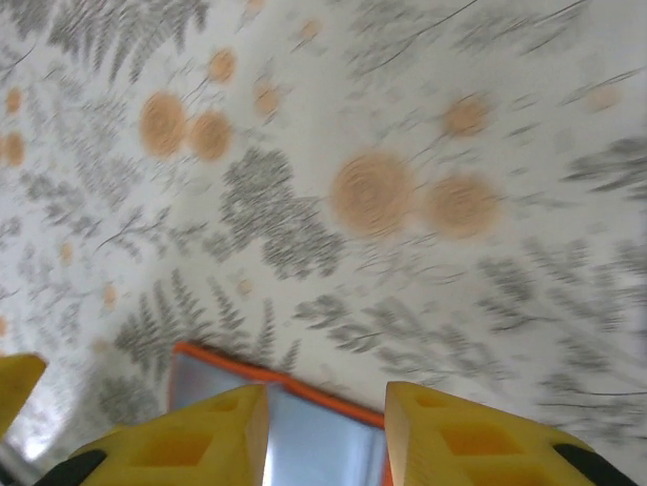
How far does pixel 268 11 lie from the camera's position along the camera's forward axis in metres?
0.215

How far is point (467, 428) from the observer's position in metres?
0.070

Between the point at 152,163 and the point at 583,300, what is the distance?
0.249 meters

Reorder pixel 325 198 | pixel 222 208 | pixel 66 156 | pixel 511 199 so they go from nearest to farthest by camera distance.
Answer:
pixel 511 199 < pixel 325 198 < pixel 222 208 < pixel 66 156

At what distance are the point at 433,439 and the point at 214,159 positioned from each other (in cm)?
21.0

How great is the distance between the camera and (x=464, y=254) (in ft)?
0.591

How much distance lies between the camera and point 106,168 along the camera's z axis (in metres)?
0.286

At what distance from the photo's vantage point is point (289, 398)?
219 mm

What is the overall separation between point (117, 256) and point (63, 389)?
14.0cm

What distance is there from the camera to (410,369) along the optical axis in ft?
0.643

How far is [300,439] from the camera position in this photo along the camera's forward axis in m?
0.218

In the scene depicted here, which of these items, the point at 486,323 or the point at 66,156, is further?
the point at 66,156

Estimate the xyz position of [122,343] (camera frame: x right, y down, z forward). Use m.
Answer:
(-0.146, 0.073, 0.295)

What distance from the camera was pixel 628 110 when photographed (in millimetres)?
149

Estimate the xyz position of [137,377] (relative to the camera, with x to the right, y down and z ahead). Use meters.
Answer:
(-0.133, 0.096, 0.290)

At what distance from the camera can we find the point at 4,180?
351mm

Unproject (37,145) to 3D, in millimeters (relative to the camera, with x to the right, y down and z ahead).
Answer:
(-228, -78, 324)

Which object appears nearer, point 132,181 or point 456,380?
point 456,380

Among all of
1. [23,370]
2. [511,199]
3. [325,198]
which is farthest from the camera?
[23,370]

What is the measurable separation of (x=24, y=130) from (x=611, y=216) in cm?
40.2

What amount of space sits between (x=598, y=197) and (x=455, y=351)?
86mm

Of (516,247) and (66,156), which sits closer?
(516,247)

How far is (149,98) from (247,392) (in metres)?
0.237
